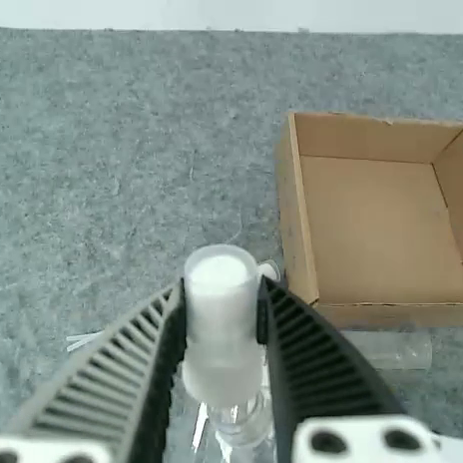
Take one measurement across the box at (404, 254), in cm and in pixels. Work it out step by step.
Real size ~ 18.9 cm
Endpoints: (404, 120), (404, 329)
Apparent size = 329 - 120 = 209 px
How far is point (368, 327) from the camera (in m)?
0.36
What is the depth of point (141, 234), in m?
0.40
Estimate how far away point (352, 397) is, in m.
0.09
